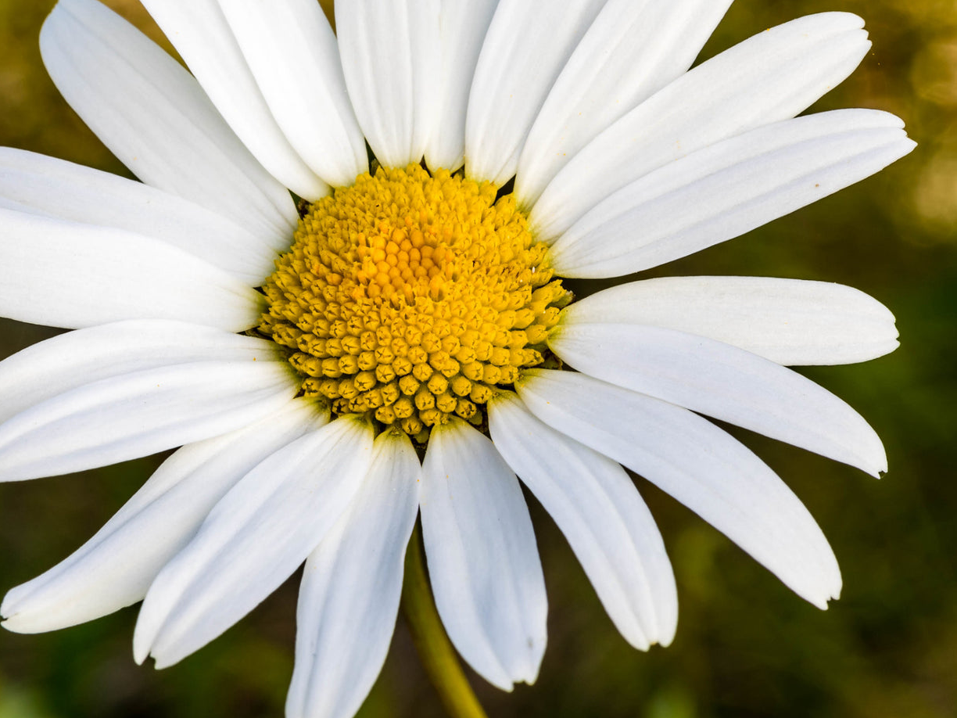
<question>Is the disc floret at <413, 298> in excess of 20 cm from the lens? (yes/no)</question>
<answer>no</answer>
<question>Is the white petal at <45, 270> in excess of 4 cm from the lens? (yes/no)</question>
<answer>yes</answer>
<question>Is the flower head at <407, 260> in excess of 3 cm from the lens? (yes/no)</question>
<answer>yes</answer>
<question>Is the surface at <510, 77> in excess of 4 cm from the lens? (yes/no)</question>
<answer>yes</answer>
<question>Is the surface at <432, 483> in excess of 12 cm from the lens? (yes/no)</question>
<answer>no</answer>
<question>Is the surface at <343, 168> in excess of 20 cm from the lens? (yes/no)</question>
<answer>no</answer>
